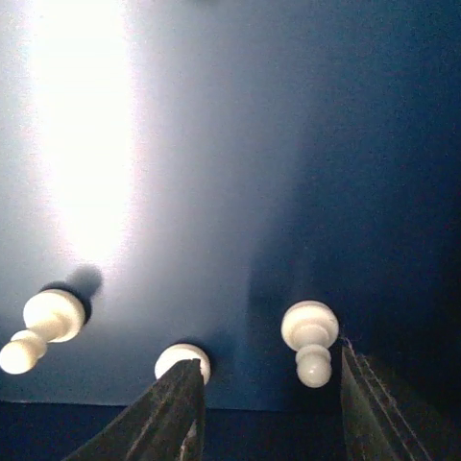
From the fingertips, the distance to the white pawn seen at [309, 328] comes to 1.9cm.
